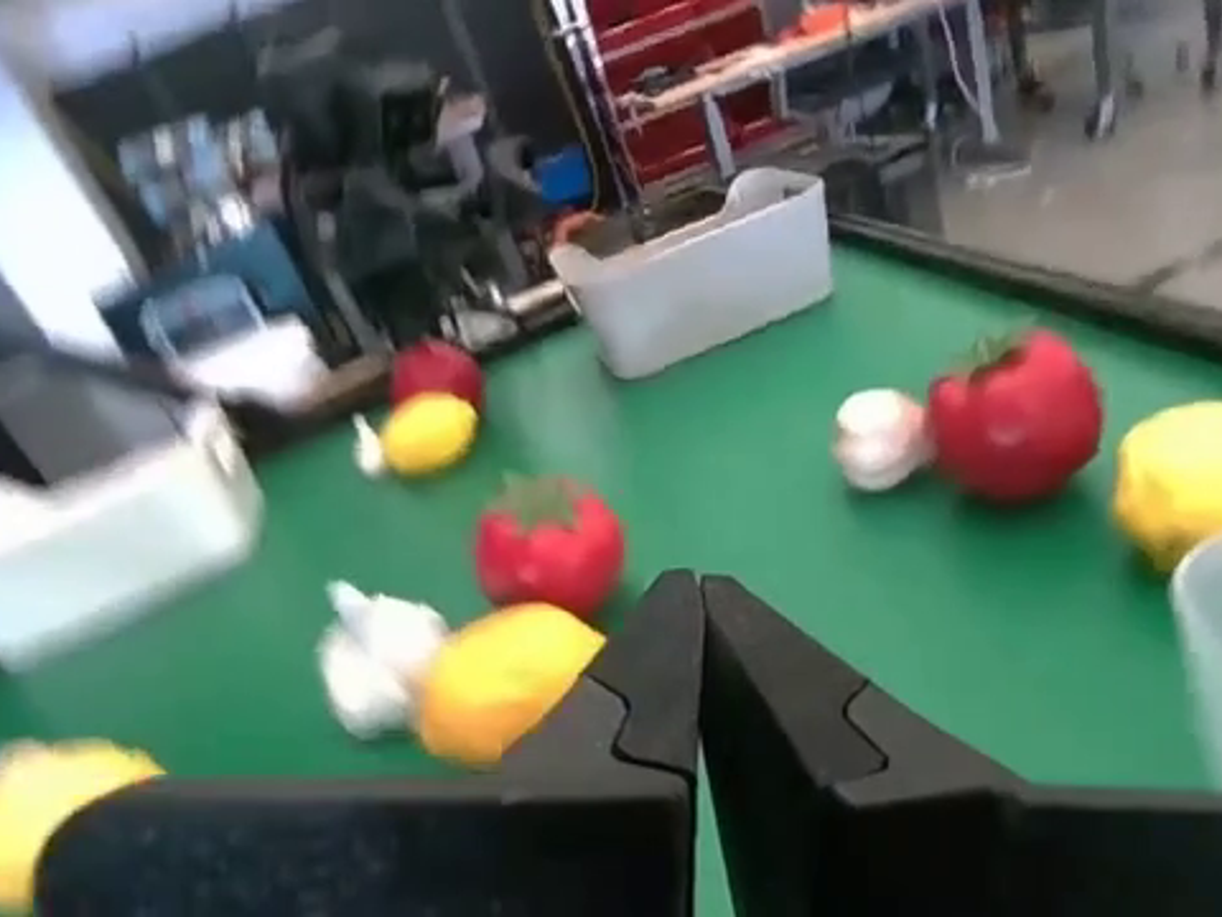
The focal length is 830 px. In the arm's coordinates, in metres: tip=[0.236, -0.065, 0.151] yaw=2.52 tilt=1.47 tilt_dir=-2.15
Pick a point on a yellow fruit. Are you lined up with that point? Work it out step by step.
Yellow fruit: at (1192, 459)
Going straight down, the gripper lands: below the image
Gap right in the image ≈ 0.144 m
Gap up in the image ≈ 0.153 m
Image right, in the arm's axes = (cos(yaw), sin(yaw)) = (cos(2.52), sin(2.52)) = (-0.813, 0.582)
Image up, in the arm's axes = (-sin(yaw), cos(yaw)) = (-0.582, -0.813)
Move = gap right * image right + gap up * image up = 0.144 * (-0.813, 0.582) + 0.153 * (-0.582, -0.813) = (-0.206, -0.041) m
New position = tip + move = (0.236, -0.065) + (-0.206, -0.041) = (0.030, -0.106) m
Distance to move = sqrt((-0.206)^2 + (-0.041)^2) = 0.210 m
Lined up (within 0.02 m)? 0.210 >= 0.02, so no
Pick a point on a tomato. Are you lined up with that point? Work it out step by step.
Tomato: at (1017, 416)
Going straight down, the gripper lands: below the image
Gap right in the image ≈ 0.106 m
Gap up in the image ≈ 0.200 m
Image right, in the arm's axes = (cos(yaw), sin(yaw)) = (cos(2.52), sin(2.52)) = (-0.813, 0.582)
Image up, in the arm's axes = (-sin(yaw), cos(yaw)) = (-0.582, -0.813)
Move = gap right * image right + gap up * image up = 0.106 * (-0.813, 0.582) + 0.200 * (-0.582, -0.813) = (-0.203, -0.101) m
New position = tip + move = (0.236, -0.065) + (-0.203, -0.101) = (0.033, -0.166) m
Distance to move = sqrt((-0.203)^2 + (-0.101)^2) = 0.227 m
Lined up (within 0.02 m)? 0.227 >= 0.02, so no
